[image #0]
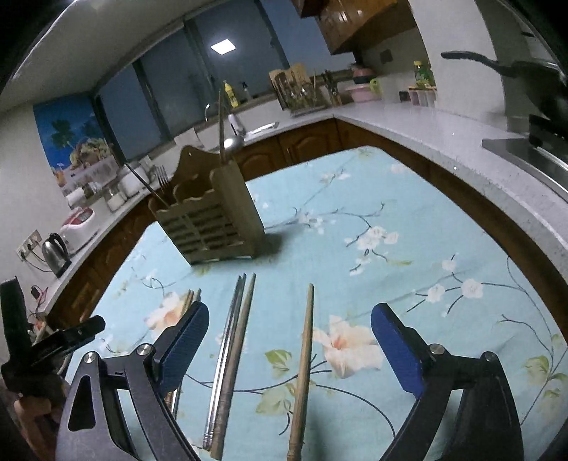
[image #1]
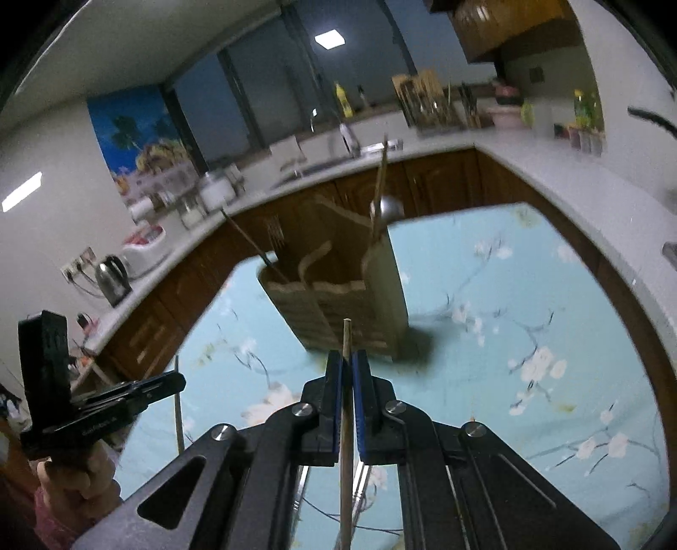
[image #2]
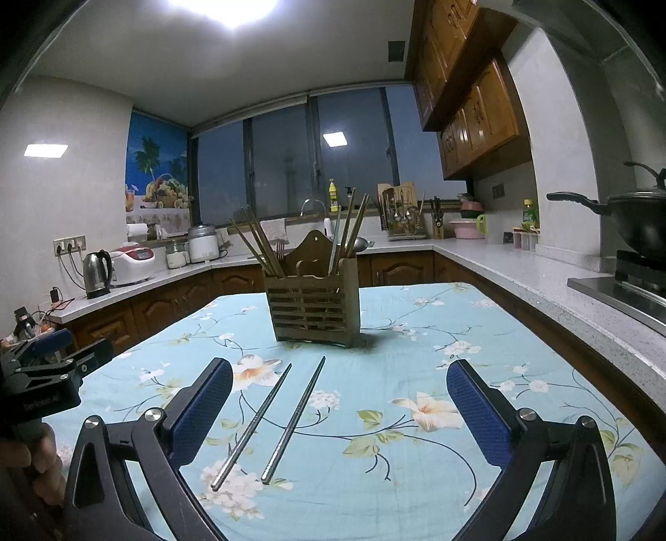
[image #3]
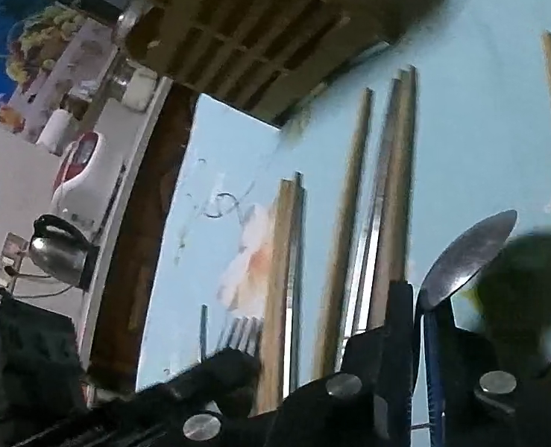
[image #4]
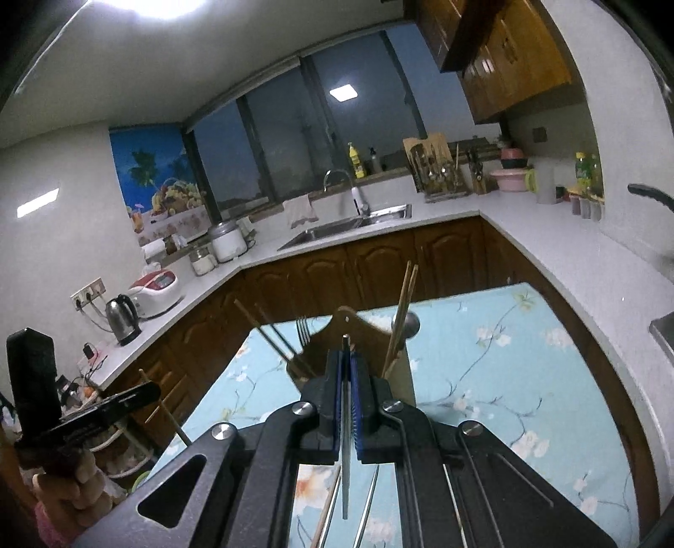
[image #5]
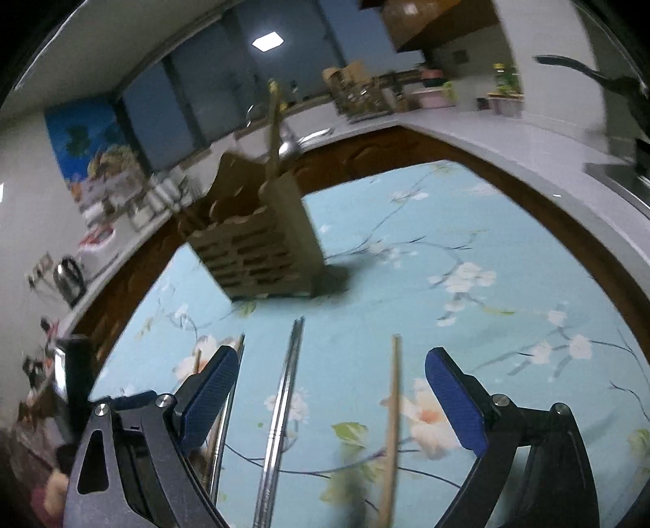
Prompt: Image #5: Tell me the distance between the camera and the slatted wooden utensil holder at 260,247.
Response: 0.261 m.

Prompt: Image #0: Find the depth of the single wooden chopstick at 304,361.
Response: 0.172 m.

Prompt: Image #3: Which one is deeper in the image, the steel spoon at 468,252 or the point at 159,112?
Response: The point at 159,112.

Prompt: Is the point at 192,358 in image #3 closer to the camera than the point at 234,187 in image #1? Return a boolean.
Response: True

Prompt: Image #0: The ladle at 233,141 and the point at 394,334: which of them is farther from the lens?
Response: The ladle at 233,141.

